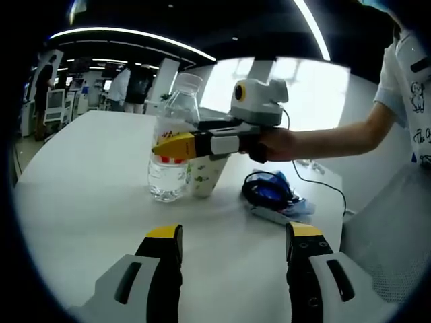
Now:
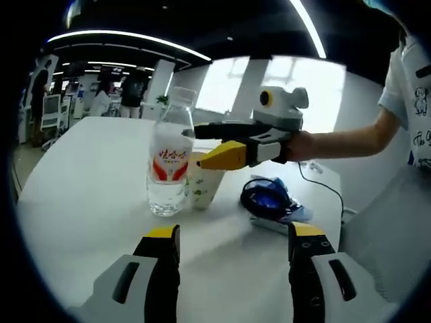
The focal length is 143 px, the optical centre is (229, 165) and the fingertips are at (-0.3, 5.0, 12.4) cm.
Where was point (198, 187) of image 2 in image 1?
[199, 173]
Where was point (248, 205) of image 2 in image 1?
[249, 197]
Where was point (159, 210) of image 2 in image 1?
[160, 196]
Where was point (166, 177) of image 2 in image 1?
[168, 159]
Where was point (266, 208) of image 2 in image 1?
[267, 199]
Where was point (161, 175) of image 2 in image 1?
[163, 157]
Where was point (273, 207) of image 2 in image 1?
[275, 199]
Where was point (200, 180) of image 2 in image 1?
[202, 166]
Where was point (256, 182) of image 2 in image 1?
[257, 174]
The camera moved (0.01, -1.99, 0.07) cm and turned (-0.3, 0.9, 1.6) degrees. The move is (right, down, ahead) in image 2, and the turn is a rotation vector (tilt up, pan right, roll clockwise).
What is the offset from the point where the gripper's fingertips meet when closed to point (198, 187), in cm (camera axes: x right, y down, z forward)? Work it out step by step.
Same point in image 1: (199, 173)
Lens distortion: small
Without the rotation = (199, 173) rotated by (0.3, -0.9, -1.6) degrees = (197, 173)
Parallax in y = 173 - 187 = -14 px
Pixels from centre = 173 - 165 = 8 px
Depth = (focal length * move down - pixels from centre * move ahead) / parallax = (143 * (-1.99) - 8 * 0.07) / (-14) = (-284.57 - 0.56) / (-14) = -285.13 / (-14) = 20.4 cm
Right of the camera = (x - centre x) * depth / focal length = (198 - 229) * 20.4 / 143 = -4.4 cm
Down from the camera = (y - centre y) * depth / focal length = (187 - 165) * 20.4 / 143 = 3.1 cm
From the fingertips = (right, down, depth) - fingertips = (-4.4, 3.1, 20.4) - (-0.3, 5.0, 12.4) = (-4.1, -1.9, 8.0) cm
Would closing now pinch that exact spot? no
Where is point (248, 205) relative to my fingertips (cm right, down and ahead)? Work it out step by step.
Same point in image 1: (249, 197)
Lens distortion: too large to triangulate
Depth ≈ 26.0 cm
Right of the camera ≈ 3.5 cm
Down from the camera ≈ 7.6 cm
From the fingertips = (right, down, depth) - fingertips = (3.5, 7.6, 26.0) - (-0.3, 5.0, 12.4) = (3.8, 2.6, 13.6) cm
Would closing now pinch that exact spot? no
